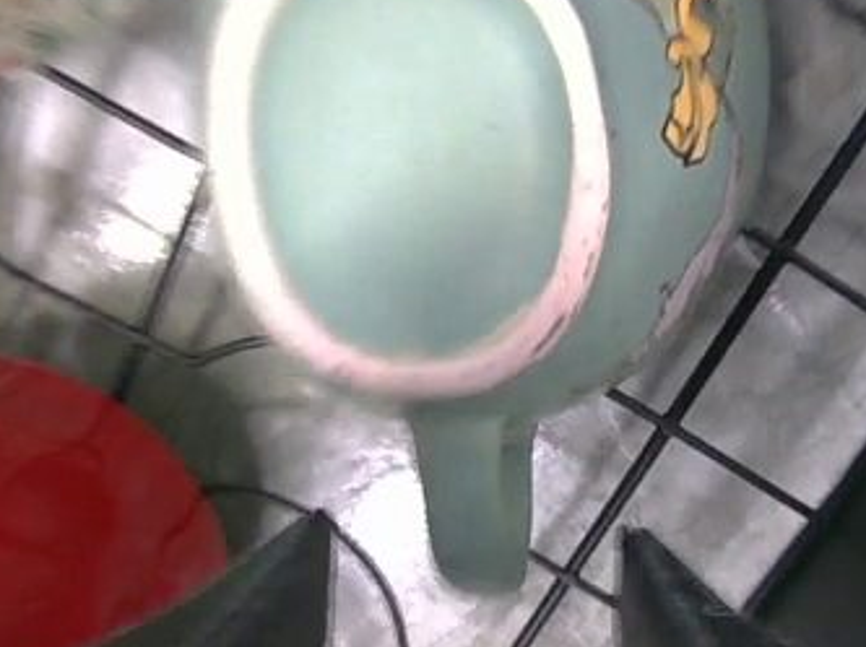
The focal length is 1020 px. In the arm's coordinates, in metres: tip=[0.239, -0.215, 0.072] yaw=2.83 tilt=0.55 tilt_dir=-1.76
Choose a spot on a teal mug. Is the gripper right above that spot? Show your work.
Teal mug: pixel (492, 61)
Spot straight below the gripper: (473, 545)
Offset right in the image ≈ 0.006 m
Offset up in the image ≈ 0.067 m
Image right, in the arm's axes = (cos(yaw), sin(yaw)) = (cos(2.83), sin(2.83)) = (-0.952, 0.307)
Image up, in the arm's axes = (-sin(yaw), cos(yaw)) = (-0.307, -0.952)
Move = offset right × image right + offset up × image up = 0.006 × (-0.952, 0.307) + 0.067 × (-0.307, -0.952) = (-0.026, -0.062) m
Goal = tip + move = (0.239, -0.215) + (-0.026, -0.062) = (0.213, -0.277) m
Length of the move = √((-0.026)² + (-0.062)²) = 0.067 m
Lined up (within 0.02 m)? 0.067 ≥ 0.02, so no
